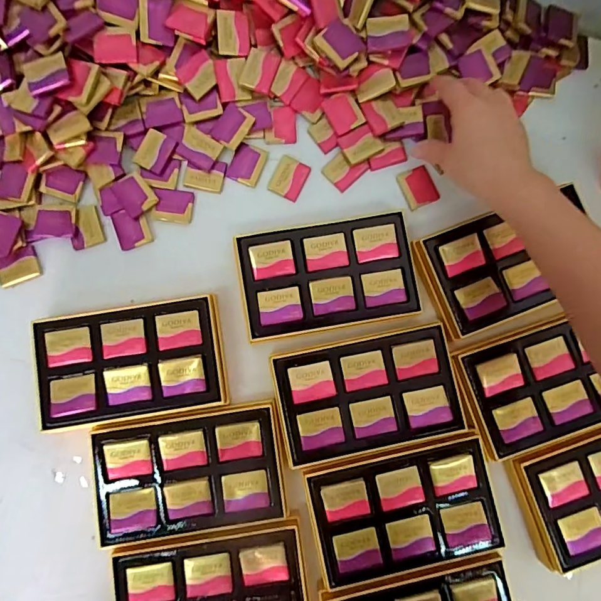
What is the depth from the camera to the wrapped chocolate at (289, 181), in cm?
42.6
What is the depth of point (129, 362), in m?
0.371
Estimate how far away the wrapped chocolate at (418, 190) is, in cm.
42.7
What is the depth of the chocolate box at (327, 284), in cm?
40.3
